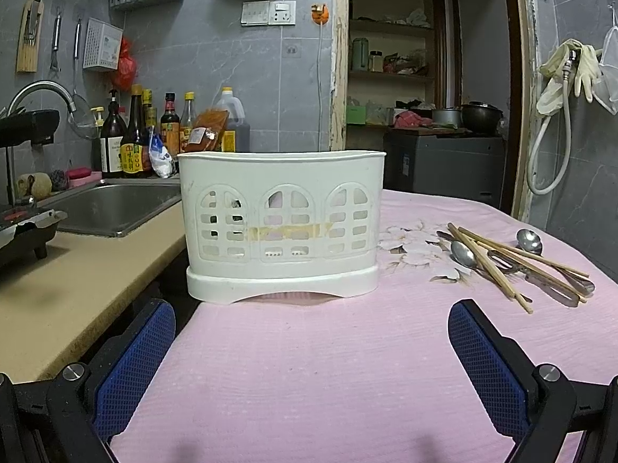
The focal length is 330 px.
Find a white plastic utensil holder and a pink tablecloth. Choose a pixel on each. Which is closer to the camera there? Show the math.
White plastic utensil holder: at (283, 223), depth: about 26.3 cm
Pink tablecloth: at (307, 381), depth: about 17.7 cm
Compare the depths: 17.7 < 26.3
Answer: pink tablecloth
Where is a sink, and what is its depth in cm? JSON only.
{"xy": [116, 207], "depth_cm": 76.3}
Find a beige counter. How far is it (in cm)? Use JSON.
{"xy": [42, 291], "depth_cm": 23.4}
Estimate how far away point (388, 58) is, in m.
2.10
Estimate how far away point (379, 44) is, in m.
2.09
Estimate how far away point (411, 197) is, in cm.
64.6
